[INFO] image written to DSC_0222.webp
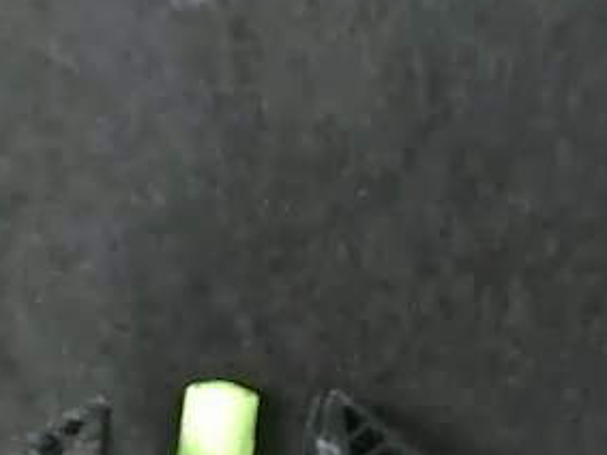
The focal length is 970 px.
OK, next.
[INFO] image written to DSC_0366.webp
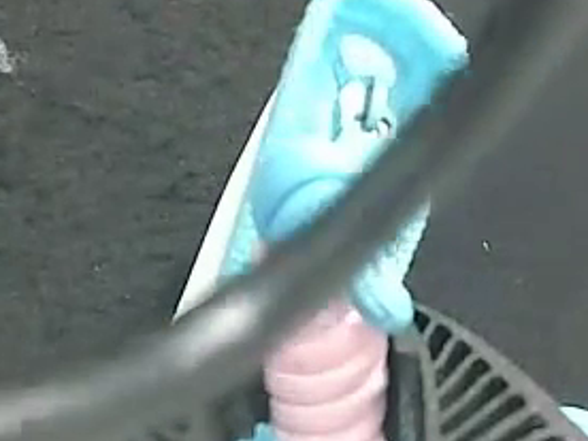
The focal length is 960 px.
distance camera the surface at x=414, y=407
It's roughly 12.0 cm from the lens.
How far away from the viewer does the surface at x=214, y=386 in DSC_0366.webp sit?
Estimated at 10.7 cm.
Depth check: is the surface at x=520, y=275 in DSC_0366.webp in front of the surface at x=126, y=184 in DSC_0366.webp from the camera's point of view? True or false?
False
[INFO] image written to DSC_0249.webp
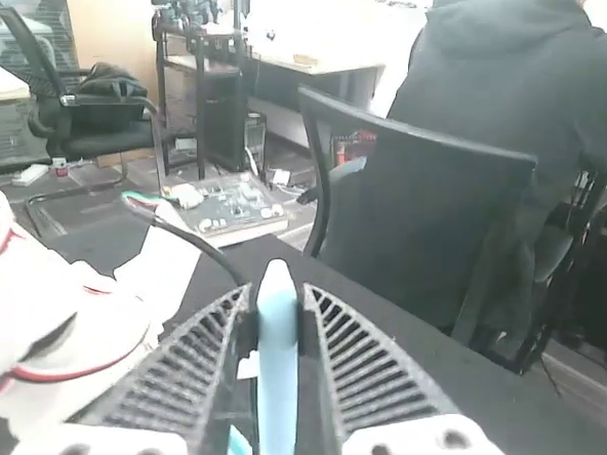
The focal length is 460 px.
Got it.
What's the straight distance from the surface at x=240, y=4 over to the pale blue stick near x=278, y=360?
Just about 249.1 cm.
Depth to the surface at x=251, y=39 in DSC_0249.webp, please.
About 236.7 cm.
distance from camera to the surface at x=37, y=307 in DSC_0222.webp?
Close to 12.8 cm.
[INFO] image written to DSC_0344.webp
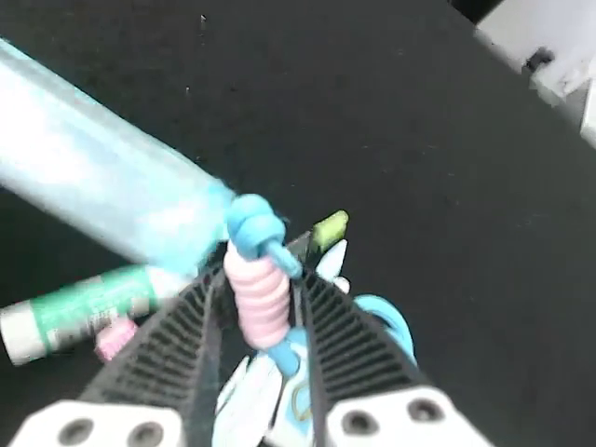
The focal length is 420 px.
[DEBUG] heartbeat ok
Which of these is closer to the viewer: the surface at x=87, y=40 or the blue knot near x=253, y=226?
The blue knot near x=253, y=226 is in front.
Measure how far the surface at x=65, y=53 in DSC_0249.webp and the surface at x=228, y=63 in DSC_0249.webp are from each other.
I'd say 80.5 cm.
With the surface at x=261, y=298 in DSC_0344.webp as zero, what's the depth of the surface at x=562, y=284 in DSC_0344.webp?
My estimate is 20.1 cm.
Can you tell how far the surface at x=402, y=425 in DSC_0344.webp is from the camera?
Around 7.5 cm.
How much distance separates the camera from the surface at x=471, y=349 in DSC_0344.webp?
About 26.8 cm from the camera.
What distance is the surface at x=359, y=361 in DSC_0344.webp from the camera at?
It's 9.2 cm away.
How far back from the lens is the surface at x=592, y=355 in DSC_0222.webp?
12.5 cm, roughly.
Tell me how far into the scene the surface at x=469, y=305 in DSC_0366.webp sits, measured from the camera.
Roughly 39.5 cm.
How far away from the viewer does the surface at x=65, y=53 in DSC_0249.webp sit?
I'd estimate 230.7 cm.
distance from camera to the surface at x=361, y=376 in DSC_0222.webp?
The surface at x=361, y=376 in DSC_0222.webp sits about 12.7 cm away.
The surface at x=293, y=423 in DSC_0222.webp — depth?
Somewhere near 12.8 cm.
